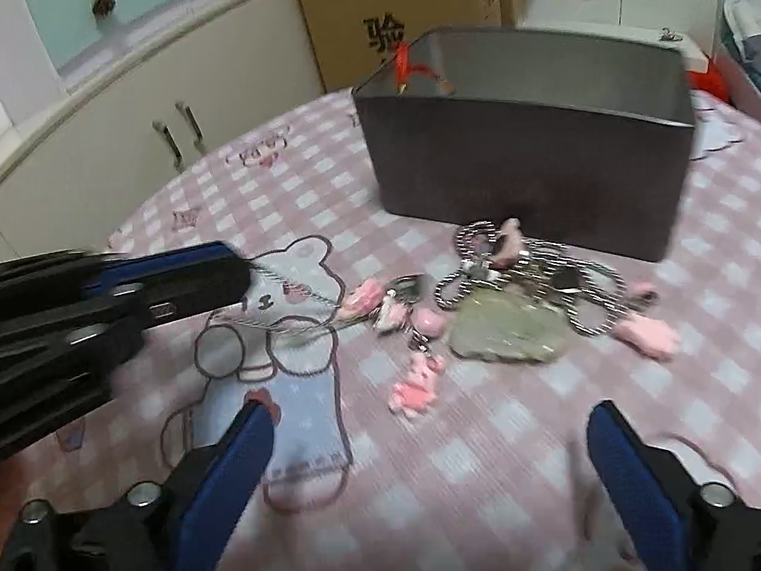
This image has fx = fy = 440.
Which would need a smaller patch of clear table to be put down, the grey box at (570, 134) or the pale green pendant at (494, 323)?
the pale green pendant

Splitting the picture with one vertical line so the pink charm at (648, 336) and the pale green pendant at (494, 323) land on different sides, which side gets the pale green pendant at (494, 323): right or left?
left

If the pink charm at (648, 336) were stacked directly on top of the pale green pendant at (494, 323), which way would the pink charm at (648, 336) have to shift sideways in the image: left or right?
left

